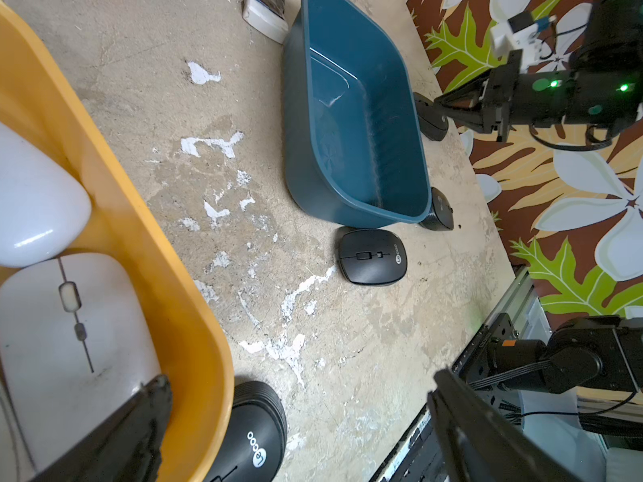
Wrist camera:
- which is farther from the gripper fingertips, the black mice seen at <370, 250> or the blue bin seen at <357, 173>?
- The blue bin
- The white mice seen at <78, 357> is where the black mice seen at <370, 250> has to end up. Which way does it move, left or right?
- Left
- To get to the blue bin seen at <357, 173>, does the white mice seen at <78, 357> need to travel up or down in the frame?
- Up
- Does moving the white mice seen at <78, 357> to where the black mice seen at <370, 250> is mean moving it farther from the camera or closer to the camera?
- Farther
